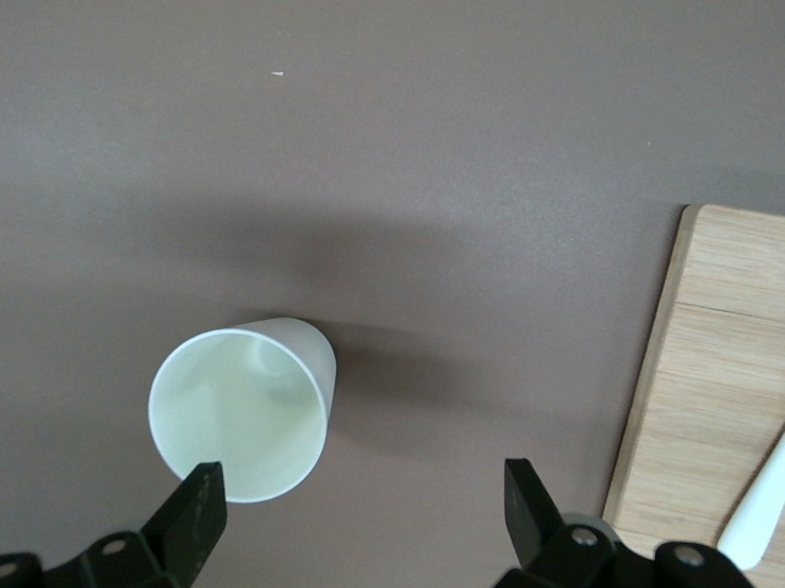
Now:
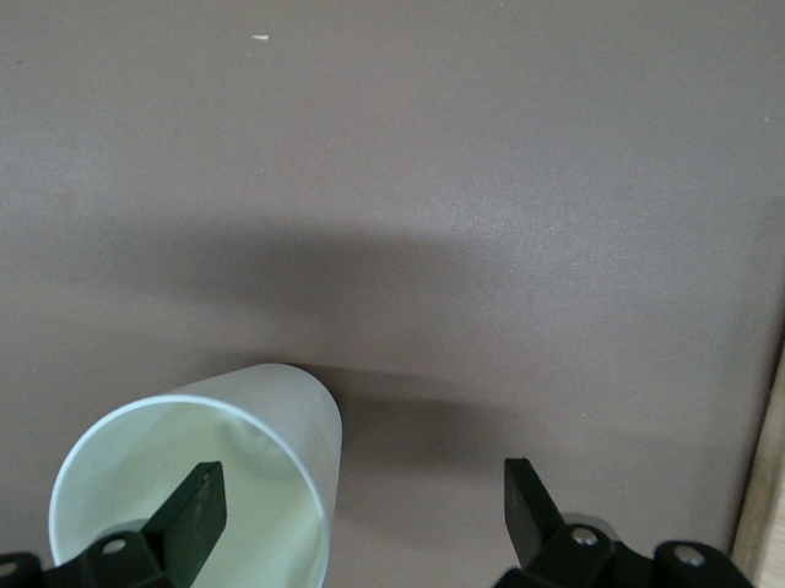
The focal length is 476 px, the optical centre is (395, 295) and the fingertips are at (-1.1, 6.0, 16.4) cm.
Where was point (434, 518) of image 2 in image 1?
[403, 433]
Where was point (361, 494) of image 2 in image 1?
[349, 415]
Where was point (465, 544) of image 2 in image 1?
[425, 452]
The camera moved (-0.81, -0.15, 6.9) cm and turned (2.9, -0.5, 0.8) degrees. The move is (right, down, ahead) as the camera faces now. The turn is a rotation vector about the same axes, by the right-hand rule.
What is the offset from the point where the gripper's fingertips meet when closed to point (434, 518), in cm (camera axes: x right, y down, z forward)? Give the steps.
In image 1: (403, 433)
Lens distortion: small
Corrected for the turn = (403, 433) rotated by (-2.9, 0.5, -0.8) degrees = (409, 459)
Shift in y = 459 − 518 = -59 px
Pixels from centre = 459 − 295 = 164 px
Depth = (focal length × move down − pixels from centre × move ahead) / shift = (476 × (-0.15) − 164 × 6.9) / (-59) = (-71.4 − 1131.6) / (-59) = -1203 / (-59) = 20.4 cm
Right of the camera = (x − centre x) × depth / focal length = (434 − 395) × 20.4 / 476 = 1.7 cm
Down from the camera = (y − centre y) × depth / focal length = (518 − 295) × 20.4 / 476 = 9.6 cm
From the fingertips = (right, down, depth) − fingertips = (1.7, 9.6, 20.4) − (-1.1, 6.0, 16.4) = (2.8, 3.6, 4.0) cm
Would closing now pinch that exact spot? no
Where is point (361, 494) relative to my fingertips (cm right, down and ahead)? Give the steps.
In image 1: (349, 415)
Lens distortion: small
Corrected for the turn = (349, 415) rotated by (-2.9, 0.5, -0.8) degrees = (354, 441)
Shift in y = 441 − 494 = -53 px
Pixels from centre = 441 − 295 = 146 px
Depth = (focal length × move down − pixels from centre × move ahead) / shift = (476 × (-0.15) − 146 × 6.9) / (-53) = (-71.4 − 1007.4) / (-53) = -1078.8 / (-53) = 20.4 cm
Right of the camera = (x − centre x) × depth / focal length = (361 − 395) × 20.4 / 476 = -1.5 cm
Down from the camera = (y − centre y) × depth / focal length = (494 − 295) × 20.4 / 476 = 8.5 cm
From the fingertips = (right, down, depth) − fingertips = (-1.5, 8.5, 20.4) − (-1.1, 6.0, 16.4) = (-0.4, 2.5, 4.0) cm
Would closing now pinch that exact spot? no
